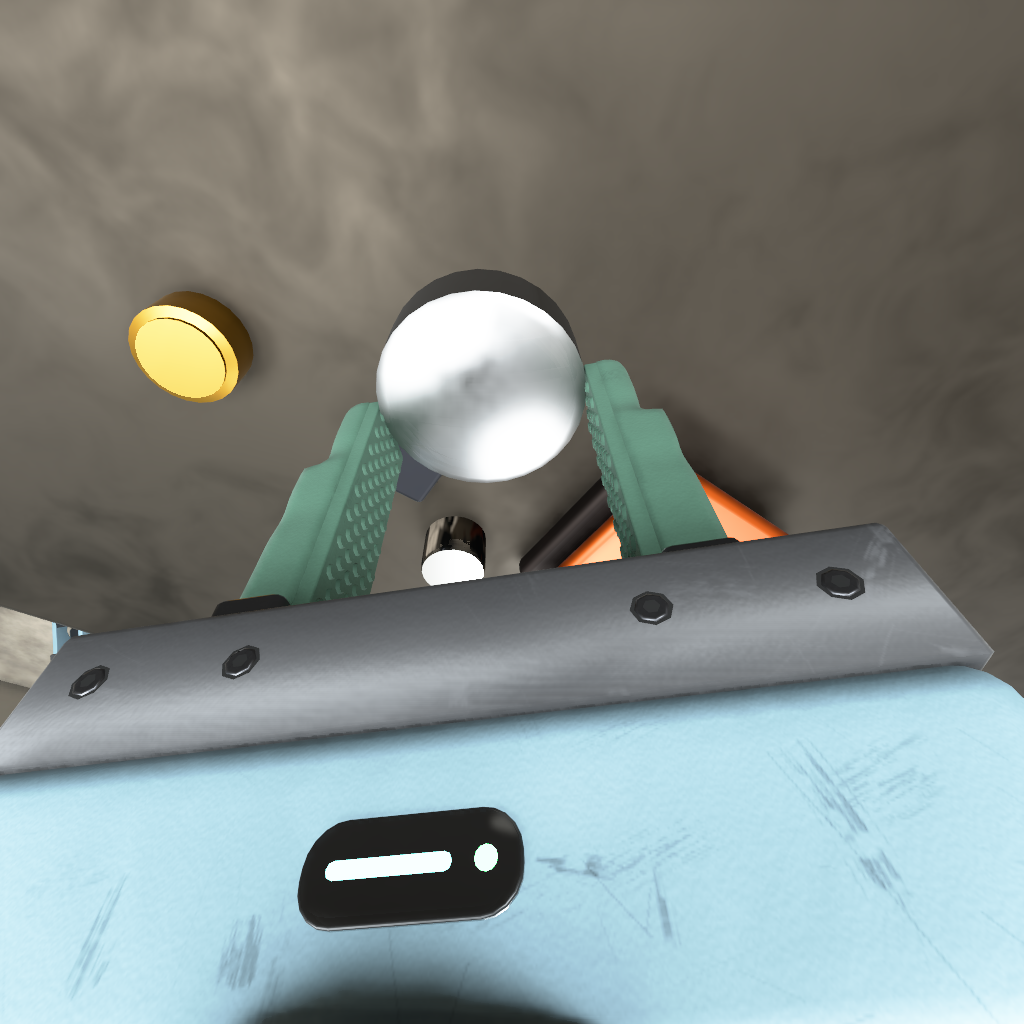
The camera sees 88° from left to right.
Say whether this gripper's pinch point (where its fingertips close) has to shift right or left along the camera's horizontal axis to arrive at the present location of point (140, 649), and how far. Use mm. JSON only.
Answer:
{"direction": "left", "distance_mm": 43}

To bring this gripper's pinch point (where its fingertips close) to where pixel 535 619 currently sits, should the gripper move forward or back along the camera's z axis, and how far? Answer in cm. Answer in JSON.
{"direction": "back", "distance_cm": 8.8}

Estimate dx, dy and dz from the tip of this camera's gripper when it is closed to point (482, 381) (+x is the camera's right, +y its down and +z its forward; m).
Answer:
(-0.001, -0.006, -0.014)

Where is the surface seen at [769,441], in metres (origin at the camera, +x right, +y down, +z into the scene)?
(0.165, -0.045, 0.336)

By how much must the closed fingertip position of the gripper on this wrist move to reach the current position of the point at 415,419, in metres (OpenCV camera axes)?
(-0.019, 0.003, -0.008)

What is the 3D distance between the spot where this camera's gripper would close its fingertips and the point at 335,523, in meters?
0.061

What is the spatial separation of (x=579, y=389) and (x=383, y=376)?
51 millimetres

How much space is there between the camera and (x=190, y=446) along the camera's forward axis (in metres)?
0.329

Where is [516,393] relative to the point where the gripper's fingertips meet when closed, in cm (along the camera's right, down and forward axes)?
(0.8, -0.3, -1.2)

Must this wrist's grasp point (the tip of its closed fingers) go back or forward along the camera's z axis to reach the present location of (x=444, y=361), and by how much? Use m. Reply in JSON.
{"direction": "back", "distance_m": 0.018}

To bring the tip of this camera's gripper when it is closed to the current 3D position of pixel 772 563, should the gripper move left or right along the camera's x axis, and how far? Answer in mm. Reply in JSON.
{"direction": "right", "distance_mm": 38}

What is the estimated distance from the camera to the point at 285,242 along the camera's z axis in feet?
0.840

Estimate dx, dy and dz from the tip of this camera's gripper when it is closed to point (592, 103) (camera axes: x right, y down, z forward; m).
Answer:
(0.041, -0.147, 0.074)

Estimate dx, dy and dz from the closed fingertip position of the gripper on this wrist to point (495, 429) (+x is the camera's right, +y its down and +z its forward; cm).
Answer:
(0.2, 0.5, -0.5)

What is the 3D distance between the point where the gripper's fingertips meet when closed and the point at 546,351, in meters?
0.027

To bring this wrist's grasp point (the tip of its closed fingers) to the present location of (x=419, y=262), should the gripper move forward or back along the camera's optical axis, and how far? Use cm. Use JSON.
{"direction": "forward", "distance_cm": 11.3}

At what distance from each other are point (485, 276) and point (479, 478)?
5.5 centimetres

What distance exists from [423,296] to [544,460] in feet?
0.179

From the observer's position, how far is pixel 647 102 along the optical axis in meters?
0.225

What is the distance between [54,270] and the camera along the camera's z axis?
26.2cm
